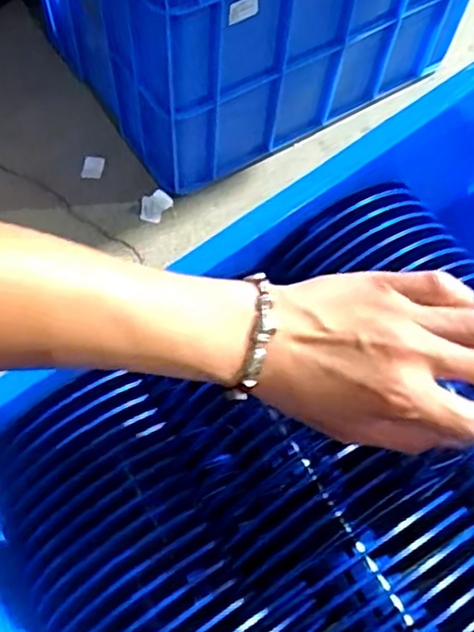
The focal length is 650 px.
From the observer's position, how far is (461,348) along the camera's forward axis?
34.8 cm

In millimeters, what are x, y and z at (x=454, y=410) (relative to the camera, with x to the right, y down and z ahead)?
(109, 46, 342)

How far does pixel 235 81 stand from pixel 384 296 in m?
0.582

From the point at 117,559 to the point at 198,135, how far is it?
0.577 meters

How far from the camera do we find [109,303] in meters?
0.327

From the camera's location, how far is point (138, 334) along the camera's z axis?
0.330 m

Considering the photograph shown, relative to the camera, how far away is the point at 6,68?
43.02 inches

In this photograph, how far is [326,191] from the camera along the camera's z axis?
0.438 m

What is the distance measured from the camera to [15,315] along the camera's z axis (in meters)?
0.304

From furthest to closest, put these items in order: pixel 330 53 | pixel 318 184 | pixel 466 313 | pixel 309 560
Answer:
1. pixel 330 53
2. pixel 309 560
3. pixel 318 184
4. pixel 466 313

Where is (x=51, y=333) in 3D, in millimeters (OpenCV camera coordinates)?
(-91, 8, 313)

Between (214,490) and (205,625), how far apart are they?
94 mm

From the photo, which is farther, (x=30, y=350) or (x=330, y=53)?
(x=330, y=53)

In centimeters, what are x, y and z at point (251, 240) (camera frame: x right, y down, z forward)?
(0.9, -5.2, 43.6)

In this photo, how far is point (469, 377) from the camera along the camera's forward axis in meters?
0.353

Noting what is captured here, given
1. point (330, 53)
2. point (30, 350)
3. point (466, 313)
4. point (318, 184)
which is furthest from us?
point (330, 53)

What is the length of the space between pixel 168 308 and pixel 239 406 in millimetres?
222

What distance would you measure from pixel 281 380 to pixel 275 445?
202 mm

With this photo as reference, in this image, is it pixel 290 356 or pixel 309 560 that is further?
pixel 309 560

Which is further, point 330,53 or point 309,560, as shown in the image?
point 330,53

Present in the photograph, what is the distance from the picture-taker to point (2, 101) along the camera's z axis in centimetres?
108.9

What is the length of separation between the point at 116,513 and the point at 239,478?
4.03 inches

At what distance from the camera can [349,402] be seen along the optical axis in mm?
347
